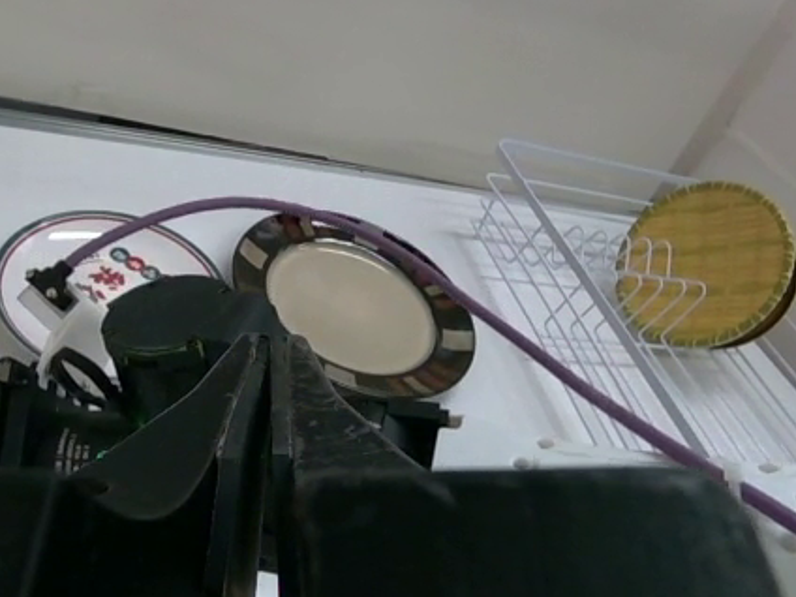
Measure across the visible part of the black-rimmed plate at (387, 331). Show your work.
True span: about 21.8 cm
Opposite edges: (253, 228), (450, 386)
Apparent span = sqrt((450 - 253)^2 + (386 - 228)^2) = 253 px
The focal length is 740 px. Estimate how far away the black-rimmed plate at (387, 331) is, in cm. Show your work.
Distance from the camera = focal length * true span / apparent span = 740 * 21.8 / 253 = 63.8 cm
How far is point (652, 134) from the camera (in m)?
0.969
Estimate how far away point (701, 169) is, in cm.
101.1
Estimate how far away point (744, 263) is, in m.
0.713
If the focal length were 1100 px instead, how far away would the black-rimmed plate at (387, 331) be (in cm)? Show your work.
Distance from the camera = focal length * true span / apparent span = 1100 * 21.8 / 253 = 94.8 cm
